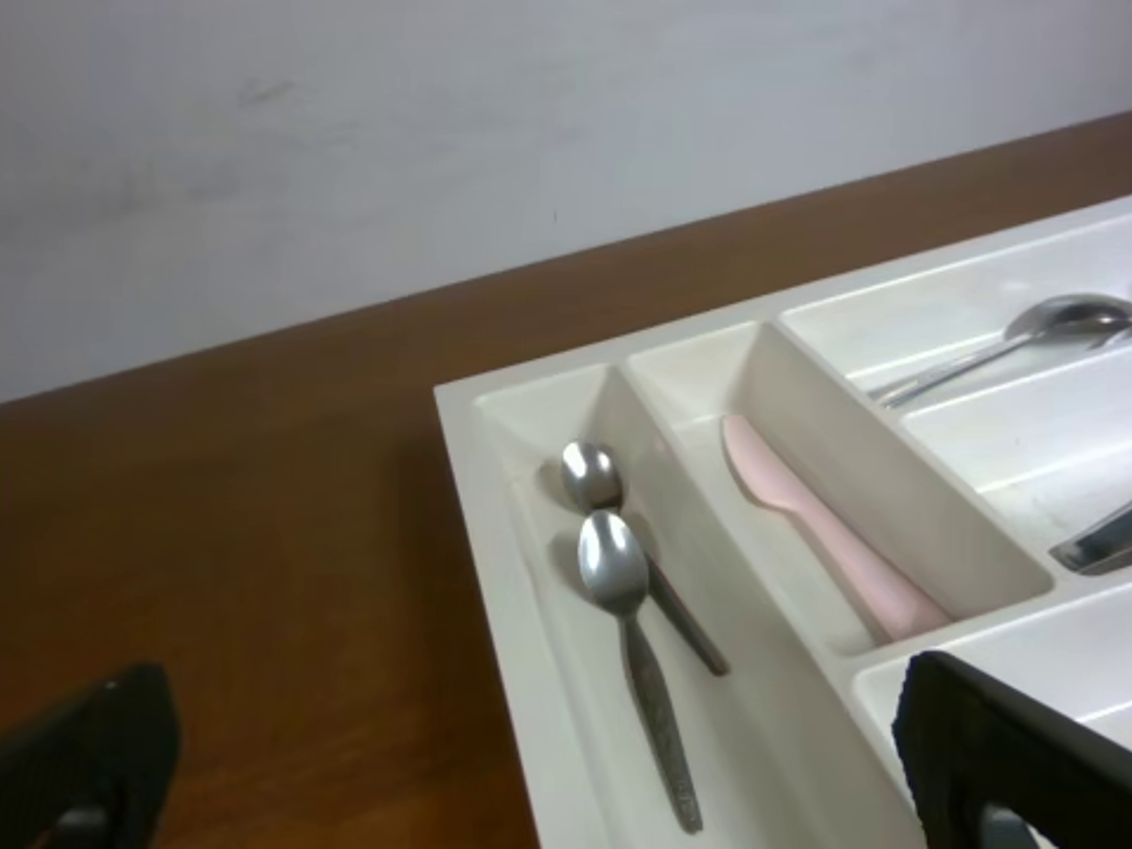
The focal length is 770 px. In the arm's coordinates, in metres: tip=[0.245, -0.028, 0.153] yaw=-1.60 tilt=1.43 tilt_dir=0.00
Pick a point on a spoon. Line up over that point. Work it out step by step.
Spoon: pixel (1062, 317)
Spot straight below the gripper: below the image
Error right in the image ≈ 0.258 m
Error up in the image ≈ 0.314 m
Image right, in the arm's axes = (cos(yaw), sin(yaw)) = (cos(-1.60), sin(-1.60)) = (-0.029, -1.000)
Image up, in the arm's axes = (-sin(yaw), cos(yaw)) = (1.000, -0.029)
Move = error right × image right + error up × image up = 0.258 × (-0.029, -1.000) + 0.314 × (1.000, -0.029) = (0.307, -0.267) m
Goal = tip + move = (0.245, -0.028) + (0.307, -0.267) = (0.552, -0.295) m
Length of the move = √(0.307² + (-0.267)²) = 0.407 m
Lined up before the move (within 0.02 m)? 0.407 ≥ 0.02, so no
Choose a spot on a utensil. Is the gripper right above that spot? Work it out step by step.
Utensil: pixel (611, 555)
Spot straight below the gripper: below the image
Error right in the image ≈ 0.004 m
Error up in the image ≈ 0.173 m
Image right, in the arm's axes = (cos(yaw), sin(yaw)) = (cos(-1.60), sin(-1.60)) = (-0.029, -1.000)
Image up, in the arm's axes = (-sin(yaw), cos(yaw)) = (1.000, -0.029)
Move = error right × image right + error up × image up = 0.004 × (-0.029, -1.000) + 0.173 × (1.000, -0.029) = (0.173, -0.009) m
Goal = tip + move = (0.245, -0.028) + (0.173, -0.009) = (0.418, -0.037) m
Length of the move = √(0.173² + (-0.009)²) = 0.173 m
Lined up (within 0.02 m)? 0.173 ≥ 0.02, so no
